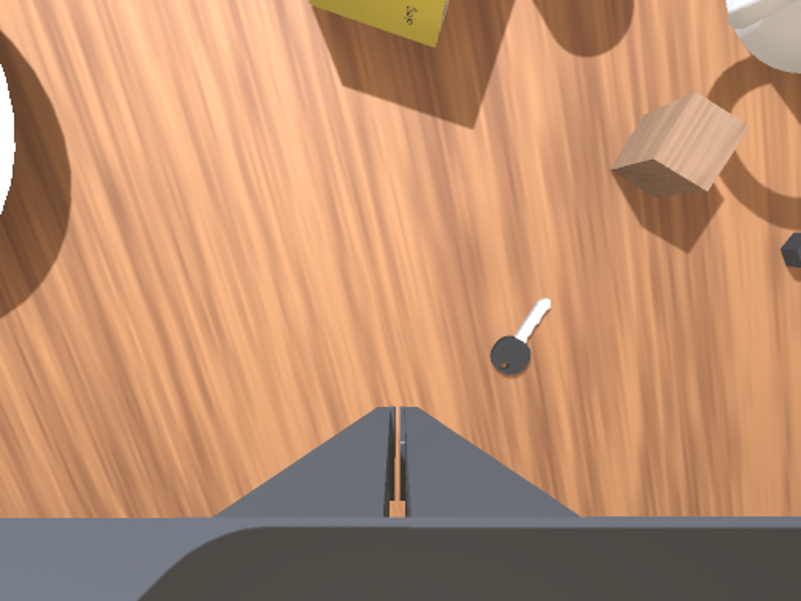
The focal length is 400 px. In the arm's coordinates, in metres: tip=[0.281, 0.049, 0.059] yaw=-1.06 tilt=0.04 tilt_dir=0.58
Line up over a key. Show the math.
Key: at (517, 343)
Going straight down, the gripper lands at: (398, 332)
Error right in the image ≈ 0.057 m
Error up in the image ≈ -0.004 m
Image right, in the arm's axes = (cos(yaw), sin(yaw)) = (cos(-1.06), sin(-1.06)) = (0.489, -0.872)
Image up, in the arm's axes = (-sin(yaw), cos(yaw)) = (0.872, 0.489)
Move = error right · image right + error up · image up = 0.057 · (0.489, -0.872) + (-0.004) · (0.872, 0.489) = (0.024, -0.052) m
Goal = tip + move = (0.281, 0.049) + (0.024, -0.052) = (0.305, -0.003) m
Length of the move = √(0.024² + (-0.052)²) = 0.057 m
Lined up before moving (within 0.02 m)? 0.057 ≥ 0.02, so no
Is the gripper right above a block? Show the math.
Block: at (679, 147)
Going straight down, the gripper lands at: (398, 332)
Error right in the image ≈ 0.105 m
Error up in the image ≈ 0.081 m
Image right, in the arm's axes = (cos(yaw), sin(yaw)) = (cos(-1.06), sin(-1.06)) = (0.489, -0.872)
Image up, in the arm's axes = (-sin(yaw), cos(yaw)) = (0.872, 0.489)
Move = error right · image right + error up · image up = 0.105 · (0.489, -0.872) + 0.081 · (0.872, 0.489) = (0.122, -0.052) m
Goal = tip + move = (0.281, 0.049) + (0.122, -0.052) = (0.403, -0.003) m
Length of the move = √(0.122² + (-0.052)²) = 0.133 m
Lined up (within 0.02 m)? 0.133 ≥ 0.02, so no
